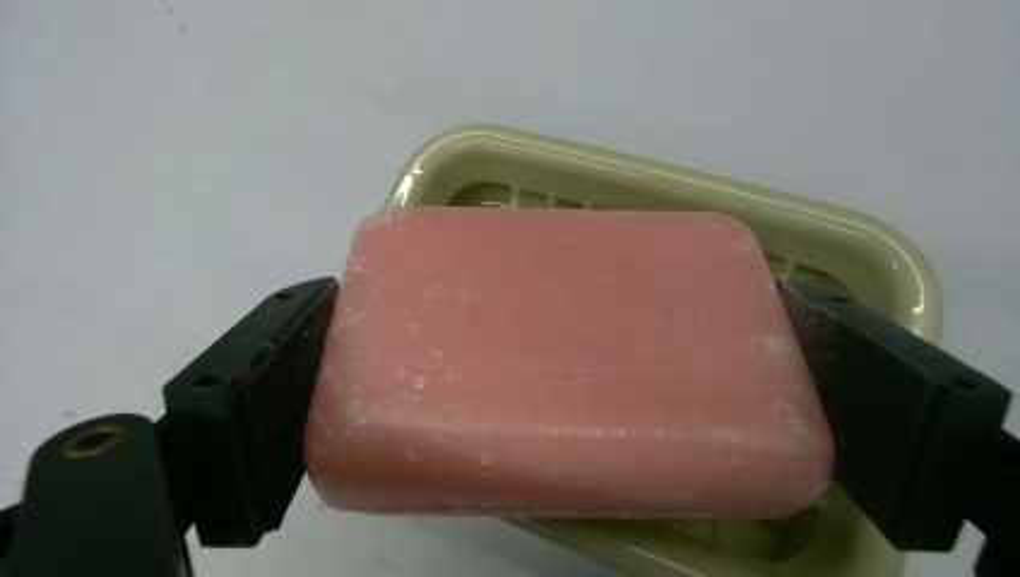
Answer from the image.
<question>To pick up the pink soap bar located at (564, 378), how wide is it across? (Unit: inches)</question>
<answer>approximately 2.0 inches</answer>
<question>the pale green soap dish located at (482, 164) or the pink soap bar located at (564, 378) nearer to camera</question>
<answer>the pink soap bar</answer>
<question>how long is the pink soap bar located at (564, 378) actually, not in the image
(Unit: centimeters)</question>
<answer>approximately 7.3 centimeters</answer>
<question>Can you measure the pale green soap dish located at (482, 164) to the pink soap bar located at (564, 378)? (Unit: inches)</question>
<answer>approximately 3.1 inches</answer>
